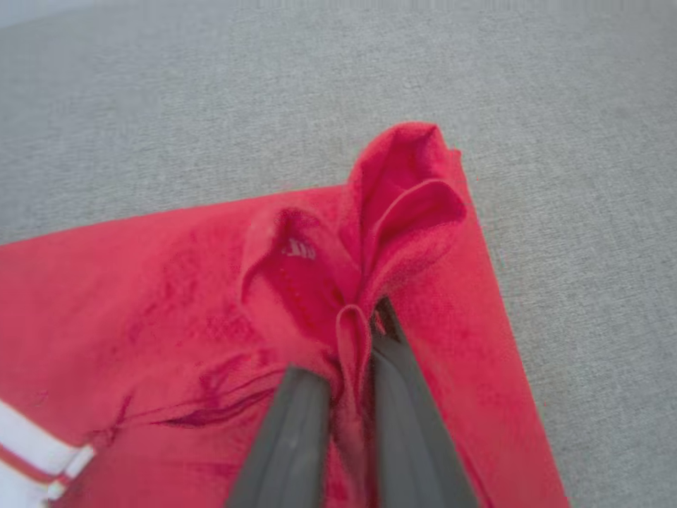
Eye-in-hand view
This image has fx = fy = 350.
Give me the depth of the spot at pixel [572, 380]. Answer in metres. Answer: The camera is 0.13 metres from the spot at pixel [572, 380].
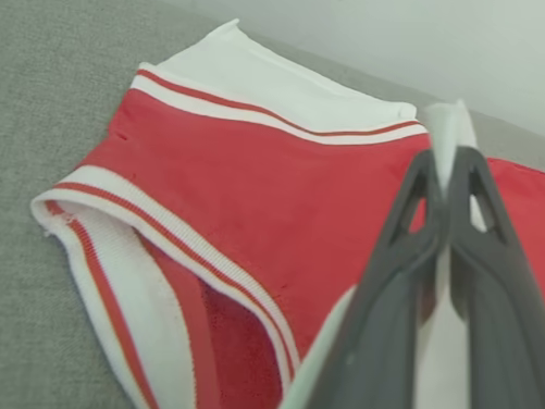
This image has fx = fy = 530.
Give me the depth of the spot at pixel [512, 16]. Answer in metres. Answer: The camera is 0.52 metres from the spot at pixel [512, 16].
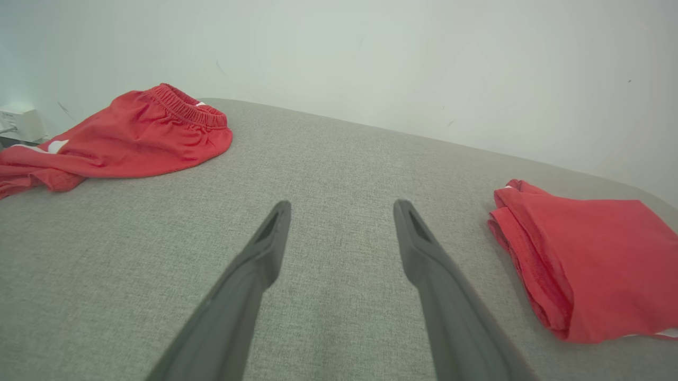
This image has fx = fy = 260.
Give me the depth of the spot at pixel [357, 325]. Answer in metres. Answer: The camera is 0.18 metres from the spot at pixel [357, 325].
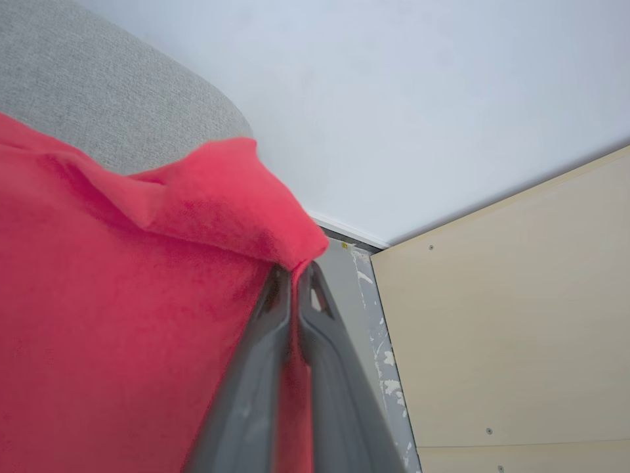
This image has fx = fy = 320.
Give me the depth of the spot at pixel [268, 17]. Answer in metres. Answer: The camera is 0.41 metres from the spot at pixel [268, 17].
